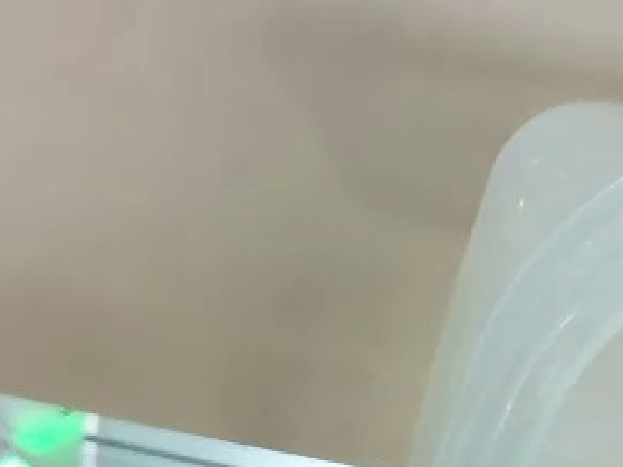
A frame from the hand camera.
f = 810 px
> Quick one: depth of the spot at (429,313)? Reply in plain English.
The depth is 348 millimeters.
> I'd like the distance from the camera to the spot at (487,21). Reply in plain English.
310 millimeters, roughly.
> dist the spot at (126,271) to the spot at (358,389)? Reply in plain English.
They're about 117 millimeters apart.
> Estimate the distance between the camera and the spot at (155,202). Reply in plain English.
I'd estimate 343 millimeters.
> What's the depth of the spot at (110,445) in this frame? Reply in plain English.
Close to 547 millimeters.
